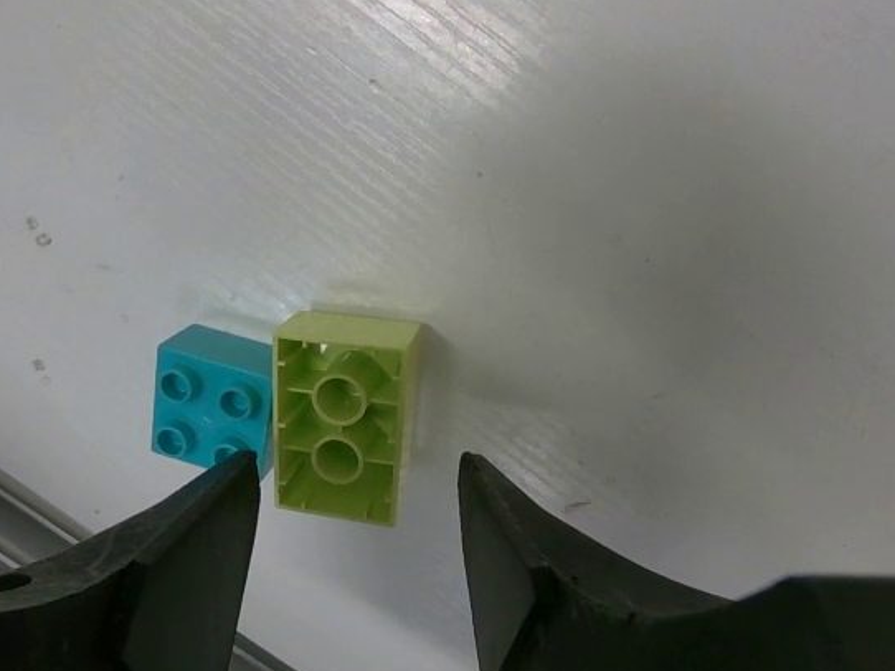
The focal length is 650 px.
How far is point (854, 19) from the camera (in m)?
0.120
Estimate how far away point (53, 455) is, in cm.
20.3
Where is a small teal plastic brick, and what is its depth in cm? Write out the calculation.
Position in the image: (213, 374)
Endpoints: (156, 396), (271, 403)
Apparent size = √((271 - 156)² + (403 - 396)²) = 115 px
Actual size ≈ 2.9 cm
Distance = focal length · actual size / apparent size = 650 · 2.9 / 115 = 16.4 cm
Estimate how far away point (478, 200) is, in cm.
14.7
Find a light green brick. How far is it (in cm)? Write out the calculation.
Position in the image: (345, 369)
Endpoints: (330, 515), (349, 315)
Apparent size = √((349 - 330)² + (515 - 315)²) = 201 px
Actual size ≈ 4.9 cm
Distance = focal length · actual size / apparent size = 650 · 4.9 / 201 = 15.8 cm
